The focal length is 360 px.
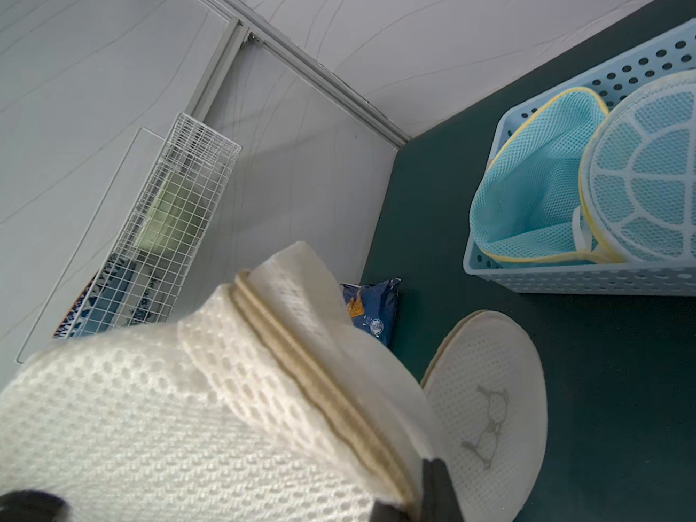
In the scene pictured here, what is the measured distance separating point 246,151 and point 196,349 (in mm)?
697

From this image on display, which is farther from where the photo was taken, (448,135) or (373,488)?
(448,135)

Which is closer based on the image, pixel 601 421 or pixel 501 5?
pixel 601 421

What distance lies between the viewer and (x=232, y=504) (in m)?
0.123

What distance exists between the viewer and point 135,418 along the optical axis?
0.411ft

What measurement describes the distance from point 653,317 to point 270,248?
64.4cm

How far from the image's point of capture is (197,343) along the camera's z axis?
4.28 inches

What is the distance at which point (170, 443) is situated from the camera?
0.407 ft

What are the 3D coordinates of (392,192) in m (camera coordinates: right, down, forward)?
(0.110, -0.147, 0.826)

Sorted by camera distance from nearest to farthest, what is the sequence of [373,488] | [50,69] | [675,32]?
[373,488], [675,32], [50,69]

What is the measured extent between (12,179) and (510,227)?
689 millimetres

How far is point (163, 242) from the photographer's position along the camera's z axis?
0.593 m

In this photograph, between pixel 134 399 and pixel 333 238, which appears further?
pixel 333 238

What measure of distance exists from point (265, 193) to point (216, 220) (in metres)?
0.105

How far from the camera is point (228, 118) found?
2.427 feet

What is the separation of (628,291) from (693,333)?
58mm

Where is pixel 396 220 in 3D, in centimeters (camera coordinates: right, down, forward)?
(10.9, -8.0, 75.9)

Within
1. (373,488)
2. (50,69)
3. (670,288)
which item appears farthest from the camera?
(50,69)

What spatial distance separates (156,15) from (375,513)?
32.08 inches

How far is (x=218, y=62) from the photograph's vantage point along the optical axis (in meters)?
0.712

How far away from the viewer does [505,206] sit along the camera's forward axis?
15.63 inches

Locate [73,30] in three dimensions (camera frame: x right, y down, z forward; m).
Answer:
(-0.404, -0.323, 0.640)

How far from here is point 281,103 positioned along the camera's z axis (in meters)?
0.789
